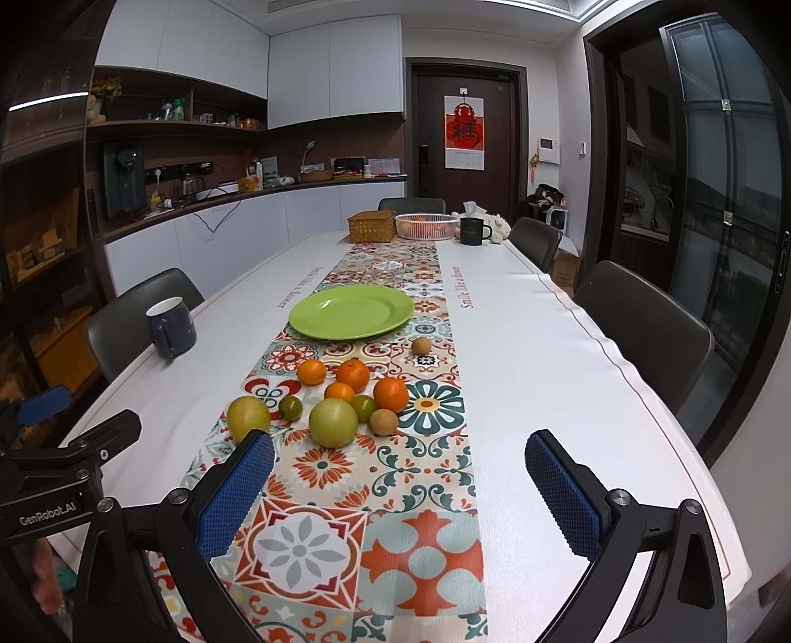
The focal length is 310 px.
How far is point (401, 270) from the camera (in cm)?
77.9
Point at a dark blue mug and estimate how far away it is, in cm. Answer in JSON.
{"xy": [171, 327], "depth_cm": 41.2}
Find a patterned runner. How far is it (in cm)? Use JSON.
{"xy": [358, 543], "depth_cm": 20.0}
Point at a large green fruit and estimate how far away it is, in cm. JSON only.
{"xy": [333, 418], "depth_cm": 27.5}
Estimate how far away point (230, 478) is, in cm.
7.4
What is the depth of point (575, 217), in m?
1.830
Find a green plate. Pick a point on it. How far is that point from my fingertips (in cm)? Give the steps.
Where the fingertips would meet: pixel (402, 424), depth ≈ 12.9 cm
Green plate: pixel (361, 311), depth ≈ 55.1 cm
Forward = object depth - fingertip depth = 55.1 - 12.9 = 42.2 cm
Right of the fingertips ≈ -7.2 cm
Down from the fingertips ≈ -8.9 cm
Total distance = √(forward² + right² + down²) = √(42.2² + (-7.2)² + (-8.9)²) = 43.7 cm
